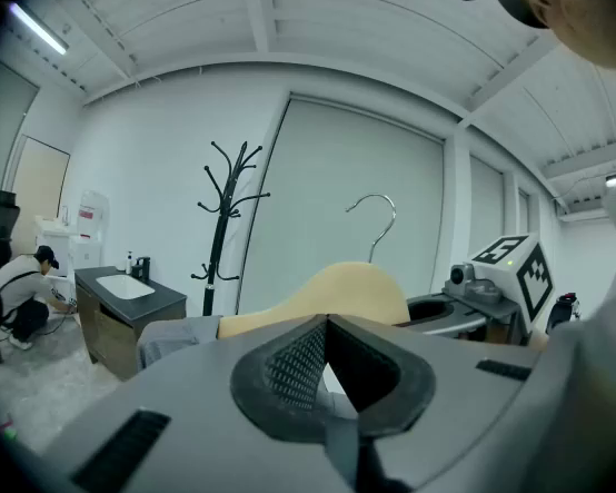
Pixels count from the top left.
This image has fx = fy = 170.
Prompt: Looking at this photo, what's the depth of the surface at [272, 266]? Reply in plain English.
Response: Depth: 4.1 feet.

Prompt: How far do you reckon the surface at [272, 266] is from the surface at [421, 243]? Reply in plain English.
Response: Best guess: 4.0 feet.

Prompt: The surface at [341, 175] — depth? Reply in plain English.
Response: I'd estimate 4.0 feet.

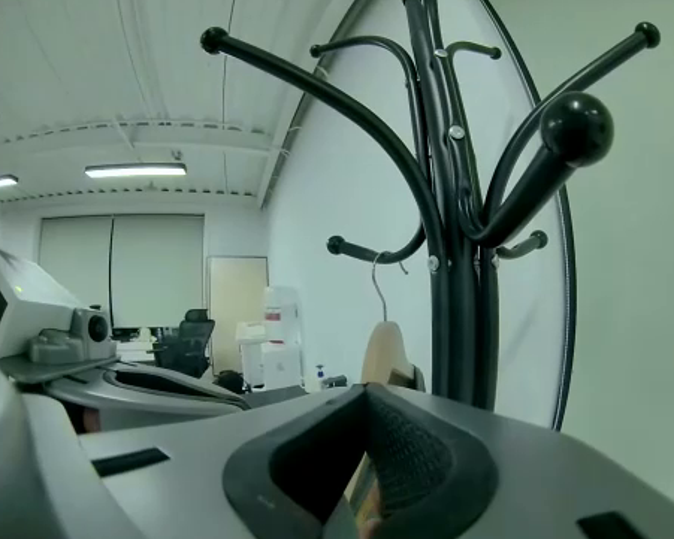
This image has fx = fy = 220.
Prompt: Looking at this photo, what's the depth of the surface at [381, 90]? Reply in plain English.
Response: Depth: 2.3 feet.

Prompt: How far do you reckon the surface at [381, 90] is from the surface at [178, 314]? Reply in plain English.
Response: Best guess: 13.3 feet.

Prompt: The surface at [244, 282] — depth? Reply in plain English.
Response: I'd estimate 11.0 feet.

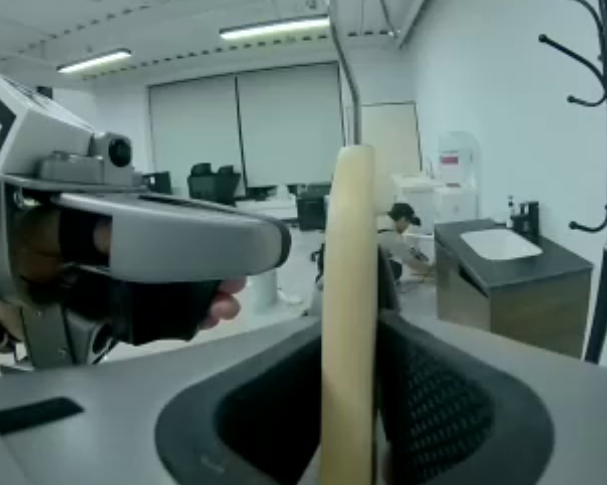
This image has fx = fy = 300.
Prompt: Looking at this photo, what's the depth of the surface at [402, 111]? Reply in plain English.
Response: Depth: 11.9 feet.

Prompt: How far do you reckon the surface at [541, 327] is from the surface at [457, 11]? Reply in plain English.
Response: Best guess: 7.5 feet.

Prompt: The surface at [457, 11] — depth? Reply in plain English.
Response: I'd estimate 5.6 feet.

